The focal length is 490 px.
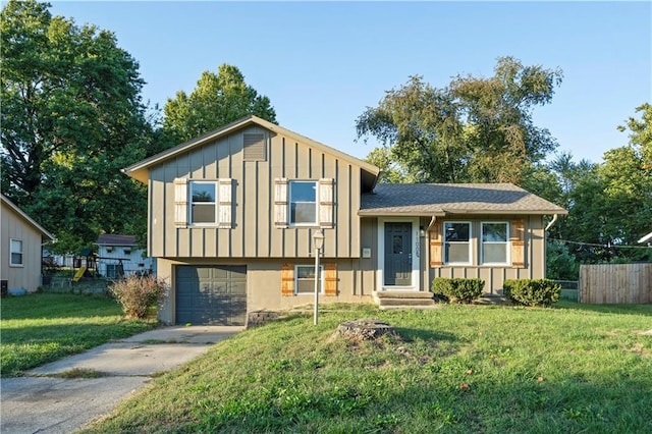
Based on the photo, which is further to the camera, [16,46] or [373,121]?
[373,121]

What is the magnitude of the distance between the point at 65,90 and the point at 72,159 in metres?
2.86

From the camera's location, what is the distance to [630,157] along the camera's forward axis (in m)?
24.7

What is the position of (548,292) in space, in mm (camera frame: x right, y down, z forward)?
(5745, 1959, 12547)

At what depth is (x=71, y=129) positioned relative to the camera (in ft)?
64.9

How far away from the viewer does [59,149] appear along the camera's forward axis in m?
20.7

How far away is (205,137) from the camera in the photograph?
520 inches

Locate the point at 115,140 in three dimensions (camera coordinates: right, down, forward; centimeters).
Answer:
(-960, -351, 2219)

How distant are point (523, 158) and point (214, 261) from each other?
18.4 meters

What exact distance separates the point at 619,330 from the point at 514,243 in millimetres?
5524

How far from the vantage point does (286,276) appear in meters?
13.7

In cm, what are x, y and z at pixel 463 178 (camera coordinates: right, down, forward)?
(771, -215, 2736)

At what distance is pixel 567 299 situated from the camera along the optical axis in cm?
1889

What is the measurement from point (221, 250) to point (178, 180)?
223cm

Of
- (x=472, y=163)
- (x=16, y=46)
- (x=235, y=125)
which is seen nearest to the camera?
(x=235, y=125)

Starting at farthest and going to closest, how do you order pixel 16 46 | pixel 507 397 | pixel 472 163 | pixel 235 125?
pixel 472 163
pixel 16 46
pixel 235 125
pixel 507 397

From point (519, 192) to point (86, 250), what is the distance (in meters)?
26.6

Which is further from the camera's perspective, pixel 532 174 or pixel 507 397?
pixel 532 174

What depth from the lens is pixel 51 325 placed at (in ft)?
37.6

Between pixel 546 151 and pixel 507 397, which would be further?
pixel 546 151

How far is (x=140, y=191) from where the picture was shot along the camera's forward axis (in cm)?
2120

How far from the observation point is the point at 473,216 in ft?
45.4

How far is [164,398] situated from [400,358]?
290 cm
